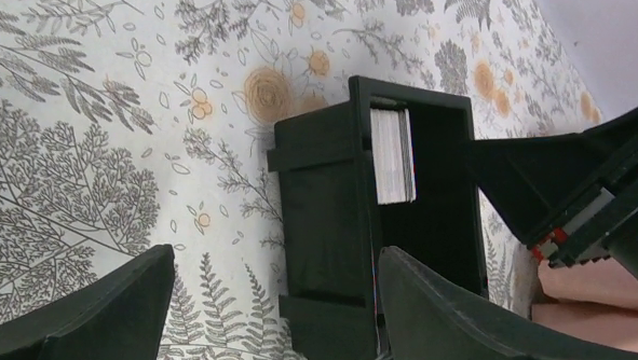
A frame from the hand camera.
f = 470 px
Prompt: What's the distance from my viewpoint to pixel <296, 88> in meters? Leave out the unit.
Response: 0.32

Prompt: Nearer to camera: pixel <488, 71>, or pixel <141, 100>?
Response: pixel <141, 100>

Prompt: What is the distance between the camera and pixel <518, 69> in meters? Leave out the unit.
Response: 0.56

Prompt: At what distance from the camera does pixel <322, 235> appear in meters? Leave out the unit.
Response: 0.26

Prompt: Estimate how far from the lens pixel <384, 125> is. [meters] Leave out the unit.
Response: 0.26

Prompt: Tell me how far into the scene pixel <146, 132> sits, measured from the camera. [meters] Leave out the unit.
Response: 0.24

